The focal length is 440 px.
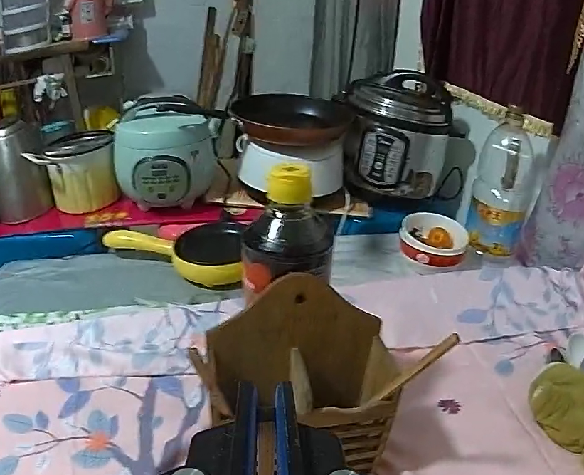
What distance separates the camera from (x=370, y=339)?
1.177ft

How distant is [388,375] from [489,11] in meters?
0.865

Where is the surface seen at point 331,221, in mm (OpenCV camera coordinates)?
(84, -35, 937)

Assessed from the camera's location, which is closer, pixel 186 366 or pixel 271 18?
pixel 186 366

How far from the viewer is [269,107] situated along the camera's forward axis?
3.223ft

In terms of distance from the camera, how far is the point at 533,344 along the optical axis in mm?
548

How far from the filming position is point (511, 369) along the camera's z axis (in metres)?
0.503

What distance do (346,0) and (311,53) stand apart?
1.139ft

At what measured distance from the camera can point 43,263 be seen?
726mm

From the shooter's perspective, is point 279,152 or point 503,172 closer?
point 503,172

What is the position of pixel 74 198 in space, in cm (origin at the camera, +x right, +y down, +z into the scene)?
(-46.6, -9.4, 86.1)

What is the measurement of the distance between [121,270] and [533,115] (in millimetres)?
758

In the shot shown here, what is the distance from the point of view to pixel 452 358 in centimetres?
52.2

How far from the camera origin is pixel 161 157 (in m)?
0.810

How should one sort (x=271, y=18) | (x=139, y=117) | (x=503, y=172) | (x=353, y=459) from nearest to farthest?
(x=353, y=459) → (x=503, y=172) → (x=139, y=117) → (x=271, y=18)

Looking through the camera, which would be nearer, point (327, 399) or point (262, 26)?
point (327, 399)

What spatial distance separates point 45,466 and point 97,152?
0.655 meters

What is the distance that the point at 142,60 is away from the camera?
2.126 m

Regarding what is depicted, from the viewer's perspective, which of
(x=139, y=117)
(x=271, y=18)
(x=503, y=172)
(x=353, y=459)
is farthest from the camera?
(x=271, y=18)

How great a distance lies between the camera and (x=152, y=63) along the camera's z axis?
84.75 inches

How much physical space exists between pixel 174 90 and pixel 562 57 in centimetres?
206.5

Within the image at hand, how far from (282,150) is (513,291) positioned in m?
0.501

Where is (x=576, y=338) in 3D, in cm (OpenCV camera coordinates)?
(40.4, 13.0, 51.1)
